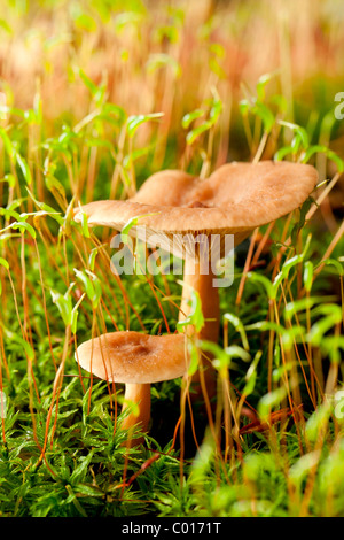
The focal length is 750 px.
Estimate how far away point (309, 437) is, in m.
0.117
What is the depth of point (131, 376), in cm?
11.4
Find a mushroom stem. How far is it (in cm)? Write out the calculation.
Pixel: (210, 315)
Edges: (198, 260), (210, 398)
Size in the image = √((210 - 198)² + (398 - 260)²) = 139 px
Physical size ≈ 2.5 cm
Depth = focal length × physical size / size in the image = 750 × 2.5 / 139 = 13.5 cm
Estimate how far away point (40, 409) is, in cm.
12.8
